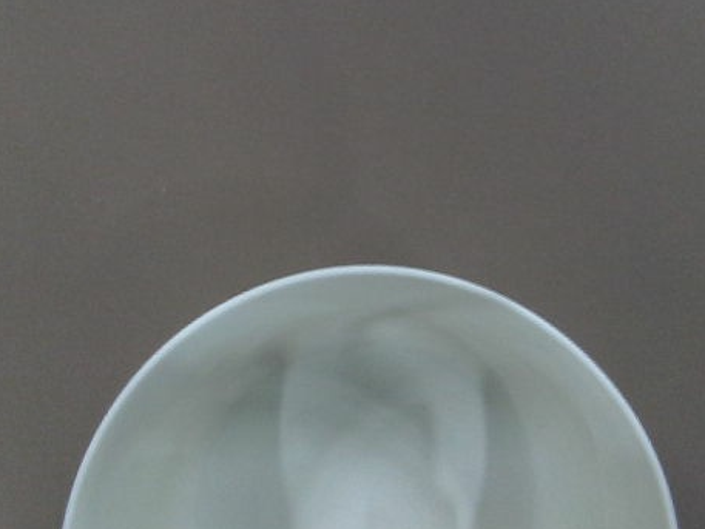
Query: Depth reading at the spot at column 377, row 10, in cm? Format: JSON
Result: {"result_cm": 19.1}
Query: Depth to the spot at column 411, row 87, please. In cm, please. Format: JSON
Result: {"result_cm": 19.0}
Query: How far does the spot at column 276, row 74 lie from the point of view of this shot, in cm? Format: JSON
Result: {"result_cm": 19.0}
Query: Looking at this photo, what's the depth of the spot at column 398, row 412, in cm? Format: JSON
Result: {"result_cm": 18.2}
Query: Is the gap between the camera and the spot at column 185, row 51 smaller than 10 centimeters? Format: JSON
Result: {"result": false}
